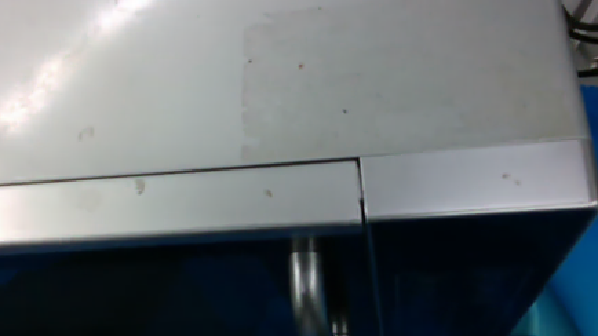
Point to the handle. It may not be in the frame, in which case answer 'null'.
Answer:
x=312, y=294
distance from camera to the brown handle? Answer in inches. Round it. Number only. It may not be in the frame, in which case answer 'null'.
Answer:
null
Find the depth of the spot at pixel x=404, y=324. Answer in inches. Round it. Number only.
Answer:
14
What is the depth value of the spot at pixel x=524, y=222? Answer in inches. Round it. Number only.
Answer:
8
